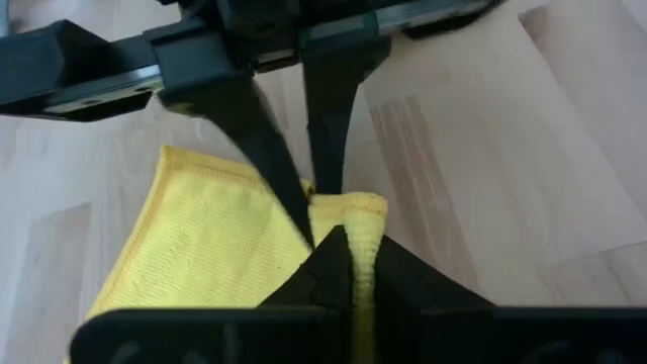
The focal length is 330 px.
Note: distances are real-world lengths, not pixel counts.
The distance of the point at (203, 172) from the point at (36, 321) is about 5.1 inches.
From where the picture was taken, the point at (36, 321) is about 7.4 inches away.
Going straight from the point at (287, 274) to the point at (148, 68) covers 4.1 inches.
Between the point at (148, 68) and the point at (287, 274), the nearer to the camera turns out to be the point at (148, 68).
